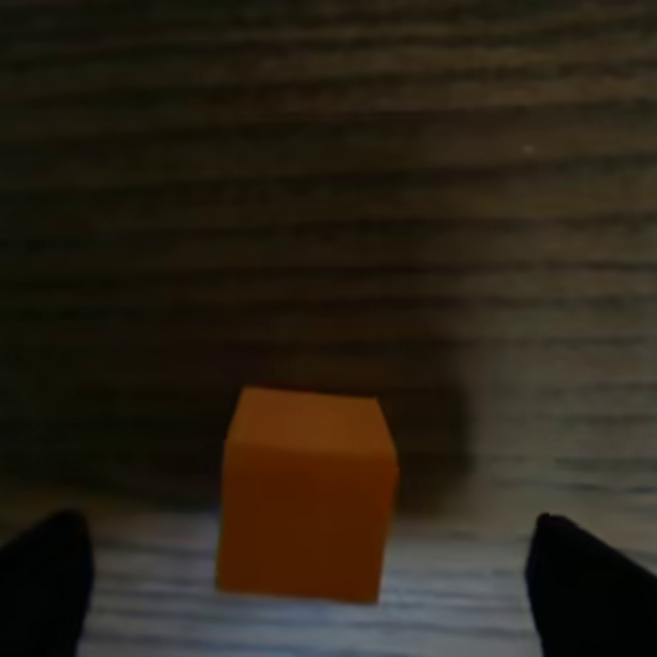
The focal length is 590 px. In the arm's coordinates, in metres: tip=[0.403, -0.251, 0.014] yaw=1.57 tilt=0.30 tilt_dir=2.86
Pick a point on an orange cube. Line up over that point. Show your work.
Orange cube: pixel (307, 493)
Spot straight below the gripper: (304, 548)
Error right in the picture ≈ 0.000 m
Error up in the picture ≈ 0.014 m
Picture right, in the arm's axes = (cos(yaw), sin(yaw)) = (cos(1.57), sin(1.57)) = (0.001, 1.000)
Picture up, in the arm's axes = (-sin(yaw), cos(yaw)) = (-1.000, 0.001)
Move = error right × picture right + error up × picture up = 0.000 × (0.001, 1.000) + 0.014 × (-1.000, 0.001) = (-0.014, 0.000) m
Target = tip + move = (0.403, -0.251) + (-0.014, 0.000) = (0.389, -0.251) m
Length of the move = √((-0.014)² + 0.000²) = 0.014 m
Lined up to begin with (within 0.02 m)? 0.014 < 0.02, so yes
